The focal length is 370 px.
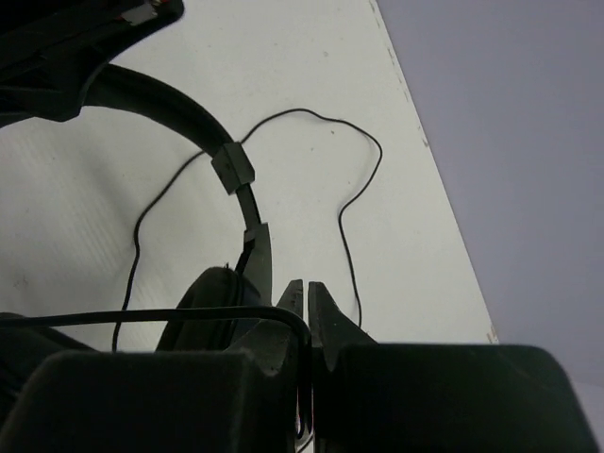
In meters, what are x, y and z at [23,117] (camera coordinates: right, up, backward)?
(-0.135, 0.053, -0.174)

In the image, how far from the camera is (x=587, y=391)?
2.111ft

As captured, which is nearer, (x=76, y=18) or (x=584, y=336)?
(x=76, y=18)

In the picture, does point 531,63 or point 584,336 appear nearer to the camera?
point 531,63

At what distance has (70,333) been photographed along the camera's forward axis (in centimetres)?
29.3

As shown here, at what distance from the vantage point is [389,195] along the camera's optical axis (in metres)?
0.560

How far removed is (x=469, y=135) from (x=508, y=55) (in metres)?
0.125

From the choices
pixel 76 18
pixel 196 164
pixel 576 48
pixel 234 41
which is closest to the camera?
pixel 76 18

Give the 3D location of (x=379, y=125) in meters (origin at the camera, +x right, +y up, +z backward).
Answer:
(0.111, 0.156, -0.561)

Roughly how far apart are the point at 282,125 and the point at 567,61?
14.62 inches

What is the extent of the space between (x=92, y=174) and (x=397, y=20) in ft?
1.657

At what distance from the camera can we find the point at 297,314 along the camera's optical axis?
10.9cm

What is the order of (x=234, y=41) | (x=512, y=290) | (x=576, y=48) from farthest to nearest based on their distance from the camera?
1. (x=512, y=290)
2. (x=576, y=48)
3. (x=234, y=41)

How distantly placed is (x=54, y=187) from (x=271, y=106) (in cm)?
24.2

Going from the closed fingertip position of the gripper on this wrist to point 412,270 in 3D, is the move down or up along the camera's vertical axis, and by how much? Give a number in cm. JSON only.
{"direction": "down", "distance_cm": 4.1}

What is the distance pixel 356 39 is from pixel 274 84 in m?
0.186

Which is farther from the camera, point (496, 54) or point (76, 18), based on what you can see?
point (496, 54)

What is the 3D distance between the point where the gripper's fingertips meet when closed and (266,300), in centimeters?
6.8

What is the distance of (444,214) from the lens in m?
0.653

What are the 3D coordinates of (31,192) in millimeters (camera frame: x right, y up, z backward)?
(-213, 29, -285)

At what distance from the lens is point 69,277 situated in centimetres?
29.6

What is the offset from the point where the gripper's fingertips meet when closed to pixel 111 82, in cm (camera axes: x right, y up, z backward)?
(-9.6, 9.7, -3.7)

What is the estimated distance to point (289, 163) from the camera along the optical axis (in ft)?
1.465

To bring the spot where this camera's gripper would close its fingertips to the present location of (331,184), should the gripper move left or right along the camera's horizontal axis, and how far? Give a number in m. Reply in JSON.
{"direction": "right", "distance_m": 0.035}

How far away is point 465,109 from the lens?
1.888 feet

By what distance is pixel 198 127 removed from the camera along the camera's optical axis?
0.206 metres

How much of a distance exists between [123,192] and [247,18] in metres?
0.253
